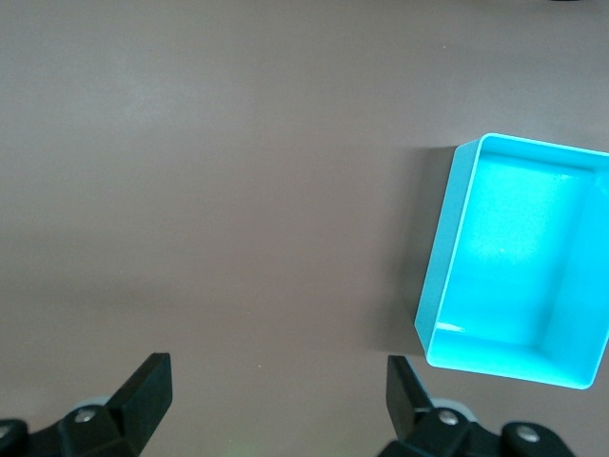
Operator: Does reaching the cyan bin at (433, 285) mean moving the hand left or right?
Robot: right
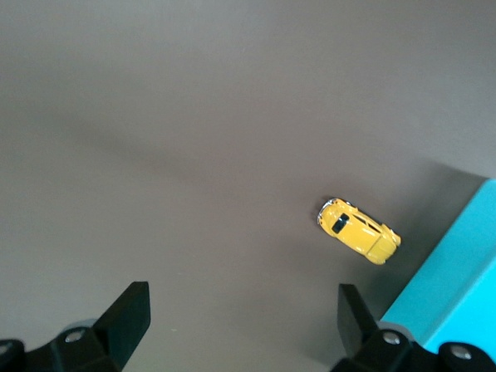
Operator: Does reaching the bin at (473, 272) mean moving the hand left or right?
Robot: right
